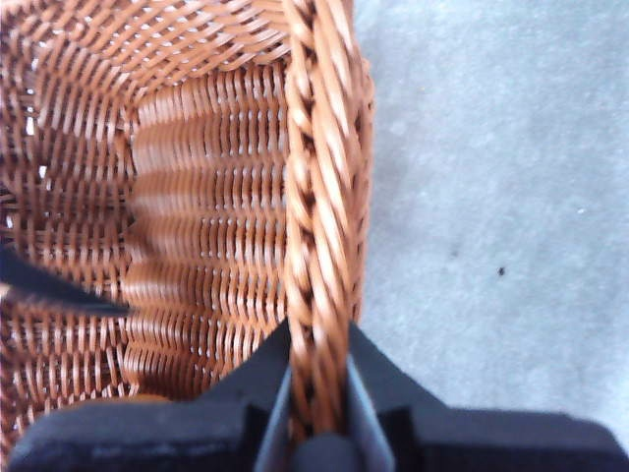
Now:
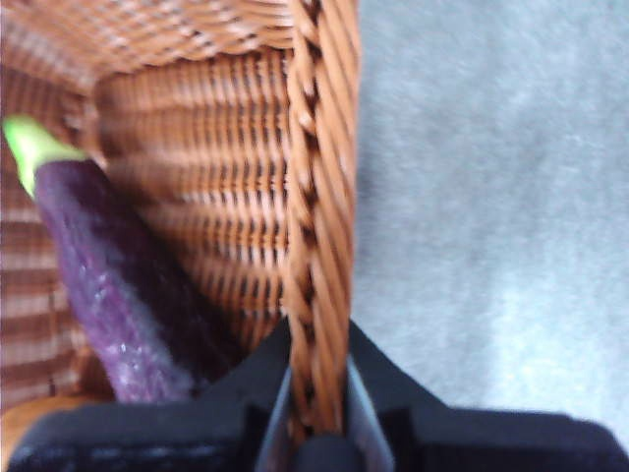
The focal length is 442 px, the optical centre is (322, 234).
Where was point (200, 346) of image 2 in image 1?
out of view
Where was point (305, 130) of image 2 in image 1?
moved
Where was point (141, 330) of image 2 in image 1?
out of view
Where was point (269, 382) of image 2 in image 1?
on the gripper
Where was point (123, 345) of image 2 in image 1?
out of view
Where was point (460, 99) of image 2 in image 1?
out of view
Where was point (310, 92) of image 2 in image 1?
moved
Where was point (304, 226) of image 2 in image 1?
moved
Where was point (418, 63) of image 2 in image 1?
out of view
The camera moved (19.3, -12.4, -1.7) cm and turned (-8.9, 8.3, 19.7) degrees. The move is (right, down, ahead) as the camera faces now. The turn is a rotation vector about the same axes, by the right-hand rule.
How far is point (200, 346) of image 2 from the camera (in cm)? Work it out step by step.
In image 1: out of view, so can't triangulate
Depth by eye ~ 14.1 cm
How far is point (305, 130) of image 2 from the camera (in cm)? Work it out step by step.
In image 1: it moved, so can't triangulate
Depth by eye ~ 9.7 cm
